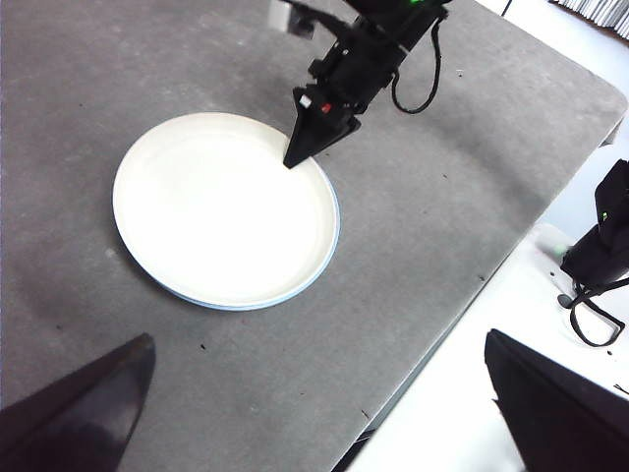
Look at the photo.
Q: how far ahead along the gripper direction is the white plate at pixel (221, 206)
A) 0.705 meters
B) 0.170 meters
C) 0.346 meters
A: C
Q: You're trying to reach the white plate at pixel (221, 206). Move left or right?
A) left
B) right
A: A
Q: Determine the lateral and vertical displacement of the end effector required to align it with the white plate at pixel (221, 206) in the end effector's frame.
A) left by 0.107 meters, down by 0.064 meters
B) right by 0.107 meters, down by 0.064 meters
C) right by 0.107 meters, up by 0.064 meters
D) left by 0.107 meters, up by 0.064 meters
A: A
